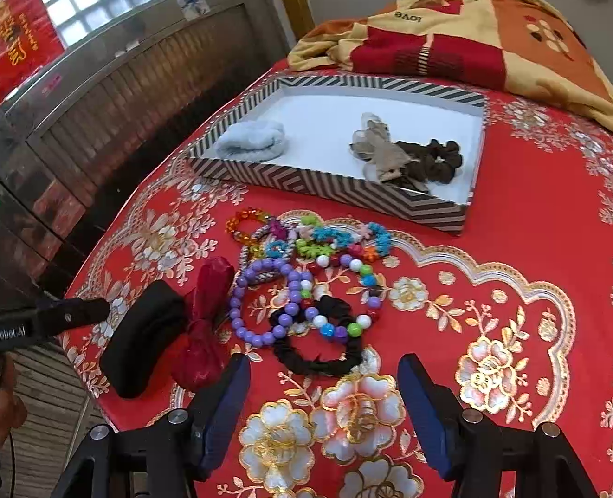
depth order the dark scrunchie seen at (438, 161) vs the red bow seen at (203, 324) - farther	the dark scrunchie
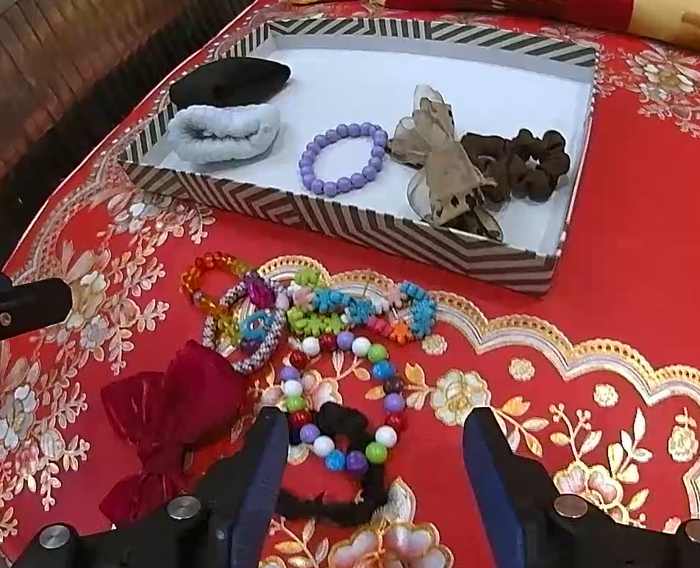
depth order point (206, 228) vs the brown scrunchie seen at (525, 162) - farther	point (206, 228)
